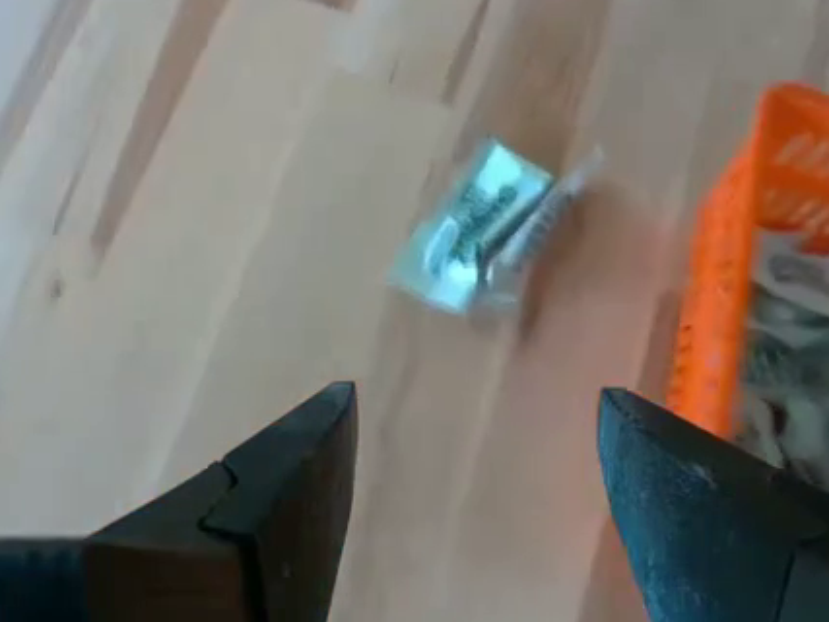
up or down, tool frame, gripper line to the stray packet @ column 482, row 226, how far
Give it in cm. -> up by 1.0
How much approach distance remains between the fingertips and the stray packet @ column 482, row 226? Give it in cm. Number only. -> 11.1
